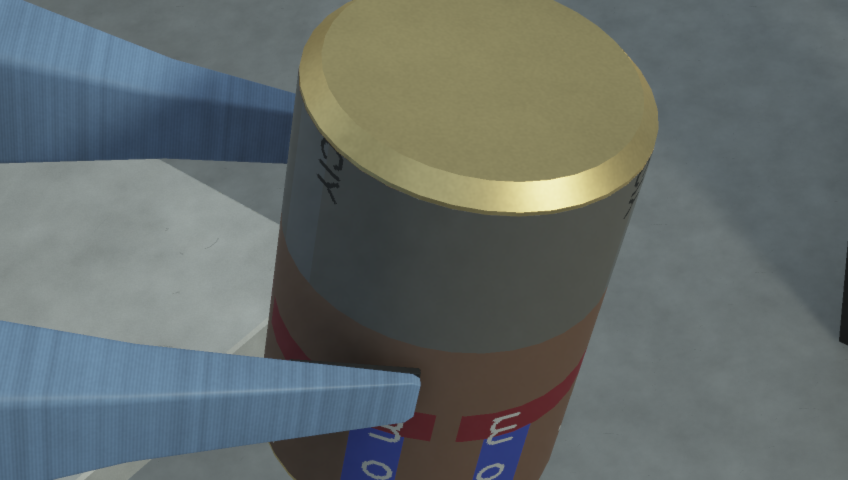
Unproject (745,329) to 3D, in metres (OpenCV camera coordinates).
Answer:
(0.407, 0.113, 1.917)

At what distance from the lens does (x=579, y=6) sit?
2476 millimetres

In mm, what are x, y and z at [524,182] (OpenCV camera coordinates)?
(19, -11, 283)

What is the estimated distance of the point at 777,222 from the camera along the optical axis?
205.1 centimetres

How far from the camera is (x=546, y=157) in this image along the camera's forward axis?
289 mm

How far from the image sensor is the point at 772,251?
6.601ft

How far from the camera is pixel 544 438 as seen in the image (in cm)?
34.9

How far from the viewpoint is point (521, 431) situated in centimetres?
33.6

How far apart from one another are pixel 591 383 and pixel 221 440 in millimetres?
1605

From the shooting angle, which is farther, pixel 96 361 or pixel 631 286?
pixel 631 286

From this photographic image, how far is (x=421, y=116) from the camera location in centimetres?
29.2

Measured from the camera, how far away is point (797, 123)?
2.195 metres

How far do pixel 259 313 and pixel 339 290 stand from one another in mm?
548

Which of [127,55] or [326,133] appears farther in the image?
[127,55]

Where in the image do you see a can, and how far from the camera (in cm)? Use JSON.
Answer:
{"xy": [455, 224], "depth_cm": 28.4}

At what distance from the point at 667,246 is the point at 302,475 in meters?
1.729

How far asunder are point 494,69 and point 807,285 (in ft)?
5.656
